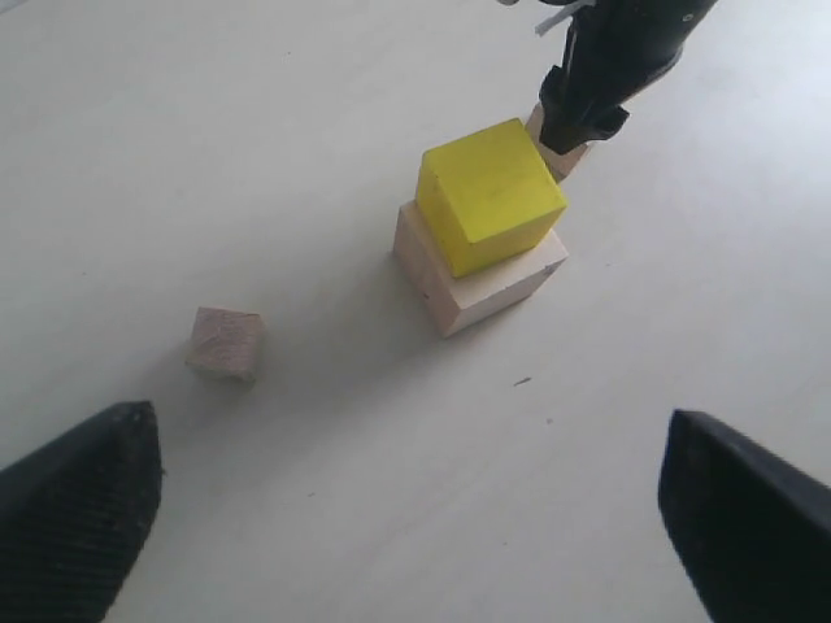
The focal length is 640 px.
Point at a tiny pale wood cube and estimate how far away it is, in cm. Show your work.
Location: (226, 338)
Opposite edges: (190, 336), (258, 350)
Size in the image = sqrt((258 - 190)^2 + (350 - 336)^2) = 69 px
True size: about 4.2 cm
Distance from the camera = focal length * true size / size in the image = 640 * 4.2 / 69 = 39.0 cm
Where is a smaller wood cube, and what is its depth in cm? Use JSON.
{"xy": [561, 165], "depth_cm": 50.2}
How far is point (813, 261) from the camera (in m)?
0.508
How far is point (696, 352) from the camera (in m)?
0.476
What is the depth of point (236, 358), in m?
0.403
